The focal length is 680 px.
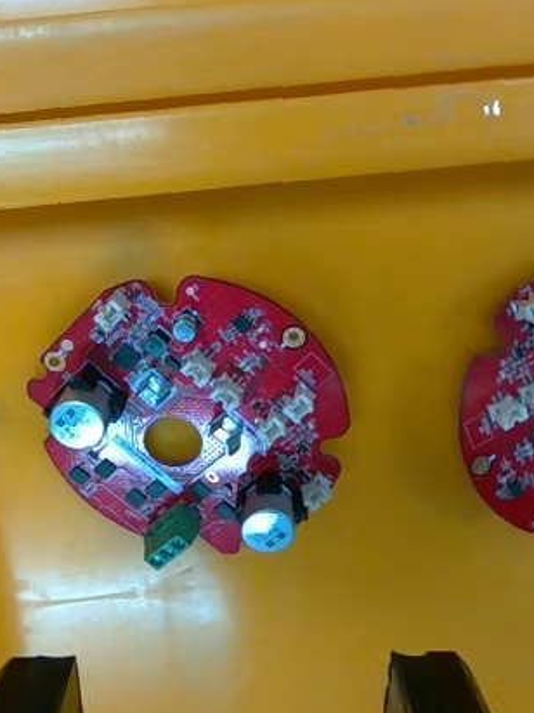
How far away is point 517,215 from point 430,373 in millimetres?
53

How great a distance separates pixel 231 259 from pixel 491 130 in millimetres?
87

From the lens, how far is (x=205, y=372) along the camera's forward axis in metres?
0.19

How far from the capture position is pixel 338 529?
22.9 cm

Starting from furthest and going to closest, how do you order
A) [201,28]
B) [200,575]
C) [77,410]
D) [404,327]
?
[200,575] > [404,327] > [77,410] > [201,28]

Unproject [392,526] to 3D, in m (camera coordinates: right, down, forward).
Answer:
(0.042, 0.057, 0.231)

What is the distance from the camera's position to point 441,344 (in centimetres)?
21.1

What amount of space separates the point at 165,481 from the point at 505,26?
151mm

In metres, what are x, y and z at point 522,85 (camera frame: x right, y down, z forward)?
(0.047, -0.050, 0.126)

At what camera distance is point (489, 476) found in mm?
211

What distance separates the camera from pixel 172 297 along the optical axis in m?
0.20

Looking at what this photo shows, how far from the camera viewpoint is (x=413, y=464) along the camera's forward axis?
22.4 centimetres

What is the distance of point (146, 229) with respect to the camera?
191 millimetres

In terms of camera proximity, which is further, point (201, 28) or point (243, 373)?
point (243, 373)

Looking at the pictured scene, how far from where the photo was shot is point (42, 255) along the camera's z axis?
191mm

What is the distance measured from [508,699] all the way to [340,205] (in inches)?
7.90

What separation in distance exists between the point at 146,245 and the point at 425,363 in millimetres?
92

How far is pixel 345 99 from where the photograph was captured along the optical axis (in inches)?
4.90

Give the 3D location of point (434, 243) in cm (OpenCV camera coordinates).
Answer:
(4.9, -3.3, 20.1)

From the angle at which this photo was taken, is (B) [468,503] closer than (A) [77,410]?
No

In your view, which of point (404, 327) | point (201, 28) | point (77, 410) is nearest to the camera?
point (201, 28)

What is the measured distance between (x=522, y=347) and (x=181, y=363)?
3.90 inches

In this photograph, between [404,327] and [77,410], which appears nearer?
[77,410]
